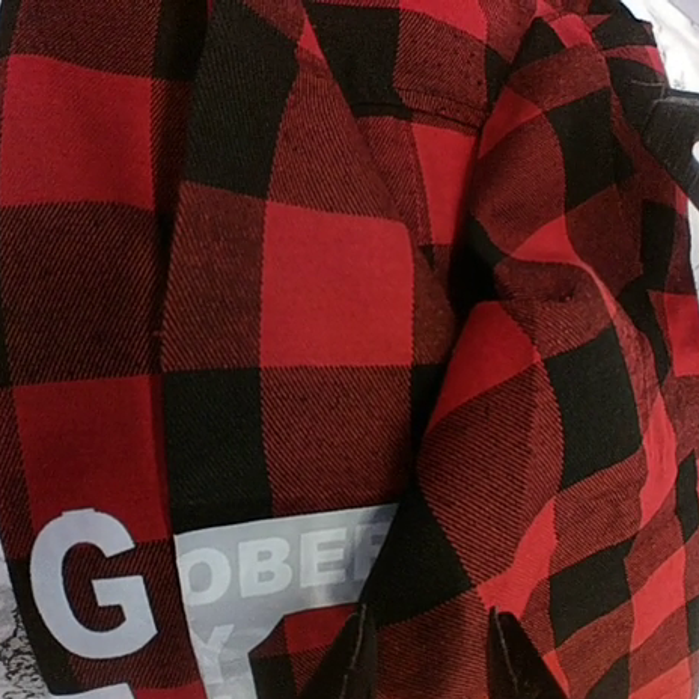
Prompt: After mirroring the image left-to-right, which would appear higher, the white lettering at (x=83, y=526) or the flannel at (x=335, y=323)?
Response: the flannel

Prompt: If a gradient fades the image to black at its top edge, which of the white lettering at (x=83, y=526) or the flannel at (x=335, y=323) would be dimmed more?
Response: the flannel

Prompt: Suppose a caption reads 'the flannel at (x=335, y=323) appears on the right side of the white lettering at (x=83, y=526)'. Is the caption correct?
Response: yes

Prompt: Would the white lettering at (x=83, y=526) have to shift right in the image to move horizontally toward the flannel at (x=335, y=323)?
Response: yes

